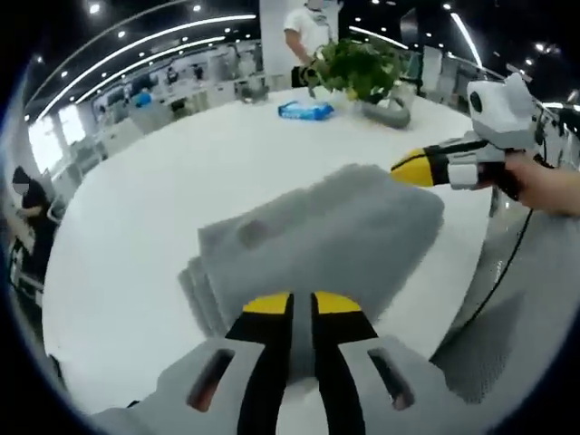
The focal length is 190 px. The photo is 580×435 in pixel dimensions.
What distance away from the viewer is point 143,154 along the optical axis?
0.51m

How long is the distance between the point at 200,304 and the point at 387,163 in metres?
0.40

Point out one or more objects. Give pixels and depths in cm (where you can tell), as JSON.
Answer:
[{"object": "blue packet", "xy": [306, 111], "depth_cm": 55.0}, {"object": "potted plant", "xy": [358, 68], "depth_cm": 47.0}, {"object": "white table", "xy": [136, 272]}]

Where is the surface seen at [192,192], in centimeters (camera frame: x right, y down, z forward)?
(-19.4, -3.5, 31.8)

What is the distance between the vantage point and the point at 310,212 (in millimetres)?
269

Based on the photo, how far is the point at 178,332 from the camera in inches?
5.80

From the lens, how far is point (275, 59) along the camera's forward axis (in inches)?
110.64

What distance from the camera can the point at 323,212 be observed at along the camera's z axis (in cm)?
26.7

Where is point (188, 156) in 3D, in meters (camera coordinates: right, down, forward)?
(-0.289, -0.145, 0.437)

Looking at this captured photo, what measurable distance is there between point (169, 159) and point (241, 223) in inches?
14.51

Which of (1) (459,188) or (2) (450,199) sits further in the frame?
(2) (450,199)

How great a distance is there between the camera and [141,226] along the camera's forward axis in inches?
10.30

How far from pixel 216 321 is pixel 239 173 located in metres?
0.27

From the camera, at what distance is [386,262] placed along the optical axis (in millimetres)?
204

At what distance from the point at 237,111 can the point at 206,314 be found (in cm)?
77.6

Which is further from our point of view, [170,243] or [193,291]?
[170,243]

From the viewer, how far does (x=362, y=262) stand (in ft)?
0.68

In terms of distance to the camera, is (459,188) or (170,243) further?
(170,243)
